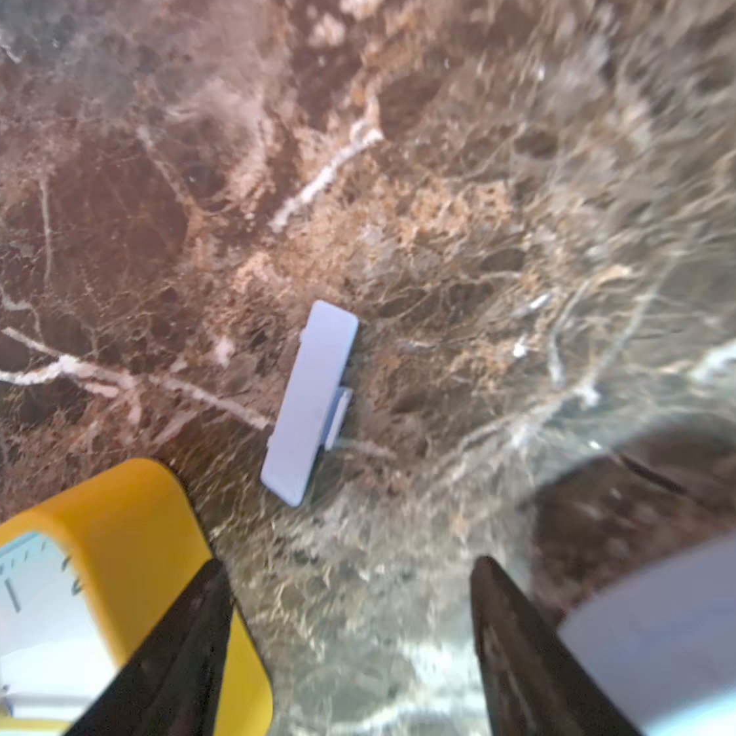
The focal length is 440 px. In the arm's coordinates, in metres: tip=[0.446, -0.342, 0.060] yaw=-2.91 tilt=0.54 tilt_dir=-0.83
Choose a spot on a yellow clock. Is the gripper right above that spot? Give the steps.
Yellow clock: pixel (20, 604)
Going straight down, the gripper lands at: (382, 510)
Error right in the image ≈ -0.096 m
Error up in the image ≈ -0.022 m
Image right, in the arm's axes = (cos(yaw), sin(yaw)) = (cos(-2.91), sin(-2.91)) = (-0.973, -0.230)
Image up, in the arm's axes = (-sin(yaw), cos(yaw)) = (0.230, -0.973)
Move = error right × image right + error up × image up = -0.096 × (-0.973, -0.230) + (-0.022) × (0.230, -0.973) = (0.088, 0.043) m
New position = tip + move = (0.446, -0.342) + (0.088, 0.043) = (0.534, -0.299) m
Distance to move = √(0.088² + 0.043²) = 0.098 m
Lined up (within 0.02 m)? 0.098 ≥ 0.02, so no
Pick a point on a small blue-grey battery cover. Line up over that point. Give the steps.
Small blue-grey battery cover: pixel (311, 402)
Going straight down, the gripper lands at: (382, 510)
Error right in the image ≈ -0.022 m
Error up in the image ≈ 0.030 m
Image right, in the arm's axes = (cos(yaw), sin(yaw)) = (cos(-2.91), sin(-2.91)) = (-0.973, -0.230)
Image up, in the arm's axes = (-sin(yaw), cos(yaw)) = (0.230, -0.973)
Move = error right × image right + error up × image up = -0.022 × (-0.973, -0.230) + 0.030 × (0.230, -0.973) = (0.028, -0.024) m
New position = tip + move = (0.446, -0.342) + (0.028, -0.024) = (0.474, -0.366) m
Distance to move = √(0.028² + (-0.024)²) = 0.037 m
Lined up already (within 0.02 m)? 0.037 ≥ 0.02, so no
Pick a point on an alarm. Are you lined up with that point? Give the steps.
Alarm: pixel (141, 566)
Going straight down, the gripper lands at: (382, 510)
Error right in the image ≈ -0.065 m
Error up in the image ≈ -0.013 m
Image right, in the arm's axes = (cos(yaw), sin(yaw)) = (cos(-2.91), sin(-2.91)) = (-0.973, -0.230)
Image up, in the arm's axes = (-sin(yaw), cos(yaw)) = (0.230, -0.973)
Move = error right × image right + error up × image up = -0.065 × (-0.973, -0.230) + (-0.013) × (0.230, -0.973) = (0.060, 0.028) m
New position = tip + move = (0.446, -0.342) + (0.060, 0.028) = (0.506, -0.314) m
Distance to move = √(0.060² + 0.028²) = 0.066 m
Lined up (within 0.02 m)? 0.066 ≥ 0.02, so no
